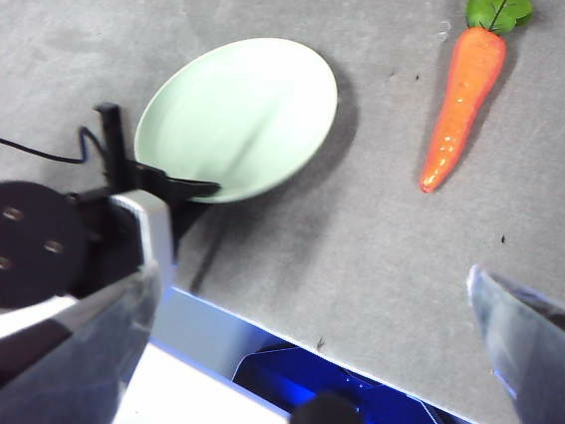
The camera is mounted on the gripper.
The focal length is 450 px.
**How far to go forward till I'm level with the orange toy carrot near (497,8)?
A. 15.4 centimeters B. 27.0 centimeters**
B

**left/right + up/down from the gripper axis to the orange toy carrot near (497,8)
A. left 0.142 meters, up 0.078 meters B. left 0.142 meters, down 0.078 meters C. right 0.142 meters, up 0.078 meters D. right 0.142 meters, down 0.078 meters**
C

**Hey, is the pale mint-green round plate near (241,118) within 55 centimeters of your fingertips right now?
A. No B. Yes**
B

